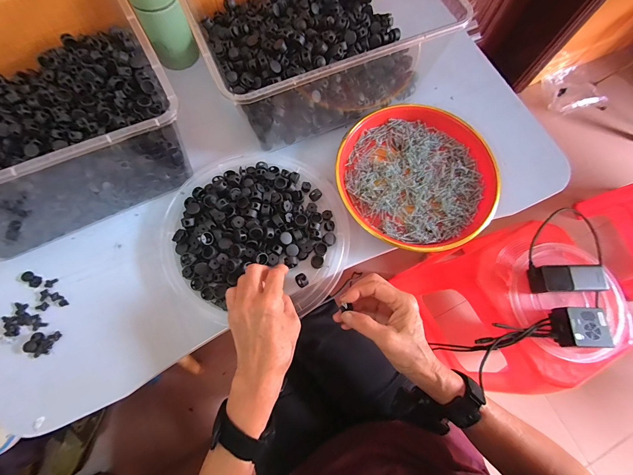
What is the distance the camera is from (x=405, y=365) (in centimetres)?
30.8

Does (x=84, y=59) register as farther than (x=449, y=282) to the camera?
No

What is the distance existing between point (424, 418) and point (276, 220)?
0.960ft

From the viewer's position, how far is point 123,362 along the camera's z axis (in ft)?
1.12

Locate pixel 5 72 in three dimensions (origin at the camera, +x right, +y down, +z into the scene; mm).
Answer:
(-456, -241, 432)

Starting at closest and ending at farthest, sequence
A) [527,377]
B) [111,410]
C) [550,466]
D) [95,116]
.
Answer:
1. [550,466]
2. [95,116]
3. [527,377]
4. [111,410]

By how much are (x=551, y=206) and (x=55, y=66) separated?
1603 millimetres

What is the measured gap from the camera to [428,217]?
405mm

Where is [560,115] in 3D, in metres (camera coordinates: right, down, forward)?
(1.160, -0.581, 1.401)

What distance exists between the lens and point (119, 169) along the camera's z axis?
1.057ft

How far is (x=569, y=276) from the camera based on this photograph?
0.59 metres

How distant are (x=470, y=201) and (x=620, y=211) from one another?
110.5 centimetres

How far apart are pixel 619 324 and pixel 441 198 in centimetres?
56.3

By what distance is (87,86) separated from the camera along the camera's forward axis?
38.8 cm

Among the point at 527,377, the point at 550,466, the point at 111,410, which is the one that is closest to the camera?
the point at 550,466

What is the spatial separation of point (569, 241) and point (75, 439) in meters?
1.41

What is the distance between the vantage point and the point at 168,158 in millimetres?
342

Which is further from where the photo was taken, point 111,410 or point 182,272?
point 111,410

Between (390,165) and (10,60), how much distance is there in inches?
22.37

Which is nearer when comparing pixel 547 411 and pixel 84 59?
pixel 84 59

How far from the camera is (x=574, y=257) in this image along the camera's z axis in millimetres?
653

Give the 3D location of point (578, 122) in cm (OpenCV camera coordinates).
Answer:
(125.5, -54.9, 141.5)

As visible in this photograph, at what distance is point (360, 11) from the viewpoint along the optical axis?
46.6cm
